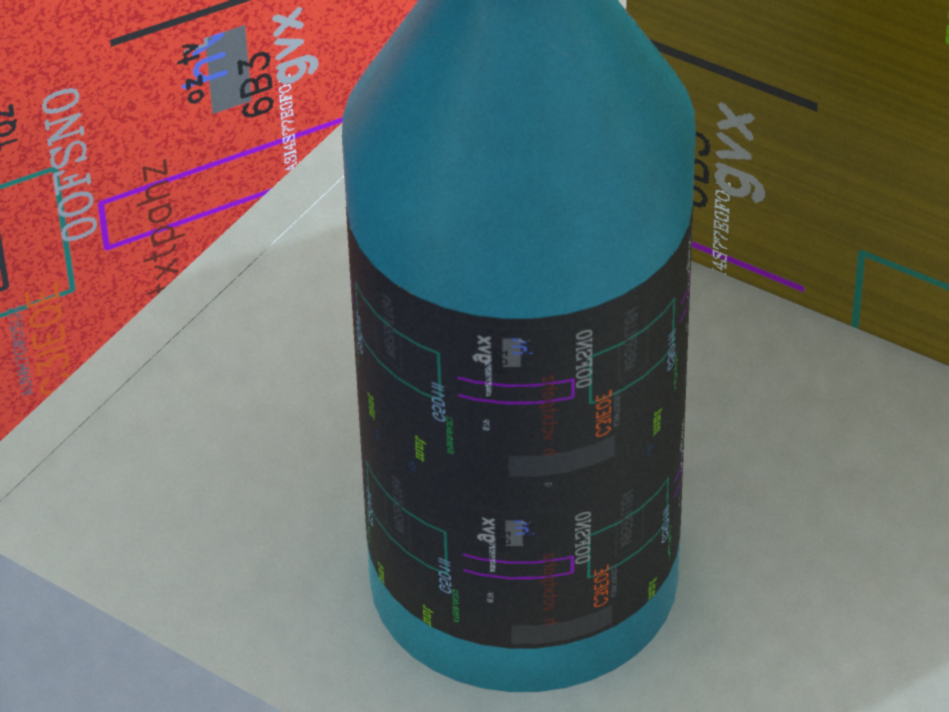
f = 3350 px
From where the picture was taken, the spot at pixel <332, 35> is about 55 inches away.
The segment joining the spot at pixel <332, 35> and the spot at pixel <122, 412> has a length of 25 inches.
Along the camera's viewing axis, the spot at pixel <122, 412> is 31 inches out.
